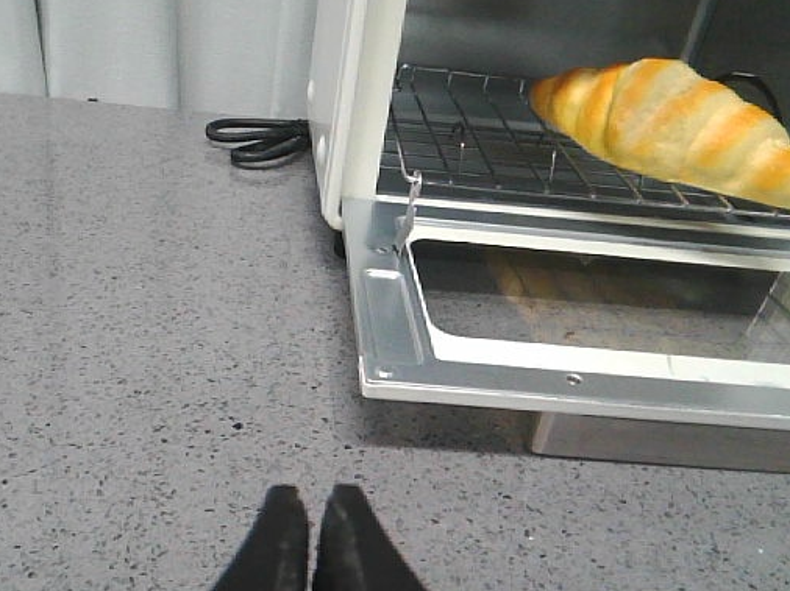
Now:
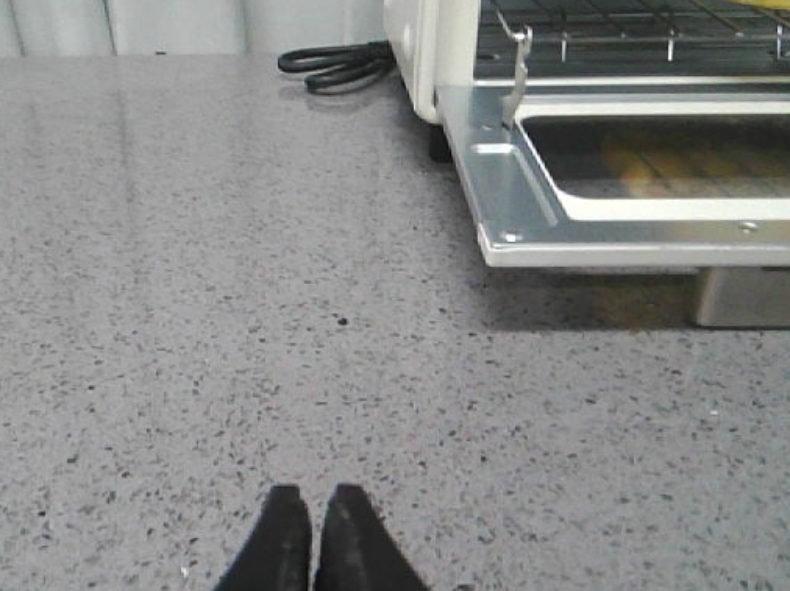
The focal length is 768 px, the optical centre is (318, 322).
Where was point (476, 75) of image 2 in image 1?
[378, 190]
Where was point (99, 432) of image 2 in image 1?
[9, 529]
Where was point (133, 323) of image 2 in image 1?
[47, 414]
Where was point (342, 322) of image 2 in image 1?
[237, 426]
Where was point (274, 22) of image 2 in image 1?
[206, 78]
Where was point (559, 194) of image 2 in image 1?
[431, 328]
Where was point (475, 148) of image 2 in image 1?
[367, 273]
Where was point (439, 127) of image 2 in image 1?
[342, 234]
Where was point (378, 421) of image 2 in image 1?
hidden
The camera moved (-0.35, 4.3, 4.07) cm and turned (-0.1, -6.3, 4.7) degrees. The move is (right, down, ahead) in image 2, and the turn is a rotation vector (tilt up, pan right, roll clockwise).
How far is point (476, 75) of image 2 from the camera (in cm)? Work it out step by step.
Same point in image 1: (378, 190)
Lens distortion: small
Corrected for the turn = (378, 190) rotated by (0.1, 6.3, -4.7) degrees = (453, 179)
Disparity in y = 179 - 75 = 104 px
Pixels from centre = 179 - 322 = -143 px
Depth = (focal length × move down - pixels from centre × move ahead) / disparity = (768 × 4.3 - (-143) × 4.07) / 104 = (3302.4 - (-582.01)) / 104 = 3884.41 / 104 = 37.4 cm
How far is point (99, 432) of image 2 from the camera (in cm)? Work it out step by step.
Same point in image 1: (9, 529)
Lens distortion: small
Corrected for the turn = (9, 529) rotated by (0.1, 6.3, -4.7) degrees = (120, 541)
Disparity in y = 541 - 432 = 109 px
Pixels from centre = 541 - 322 = 219 px
Depth = (focal length × move down - pixels from centre × move ahead) / disparity = (768 × 4.3 - 219 × 4.07) / 109 = (3302.4 - 891.33) / 109 = 2411.07 / 109 = 22.1 cm
